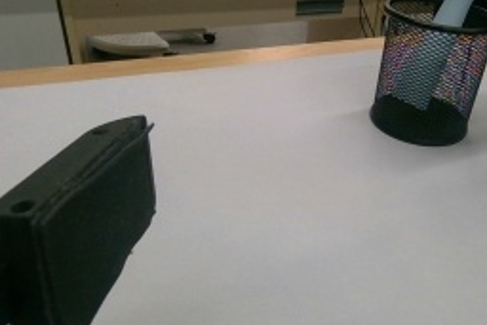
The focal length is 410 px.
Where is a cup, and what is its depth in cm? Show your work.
Location: (434, 54)
Edges: (382, 61), (479, 82)
Size in pixels = √((479 − 382)² + (82 − 61)²) = 99 px
Physical size ≈ 7.4 cm
Depth = focal length × physical size / size in pixels = 410 × 7.4 / 99 = 30.6 cm
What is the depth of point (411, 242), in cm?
23.6
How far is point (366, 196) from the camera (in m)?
0.269
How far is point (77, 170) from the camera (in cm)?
7.0
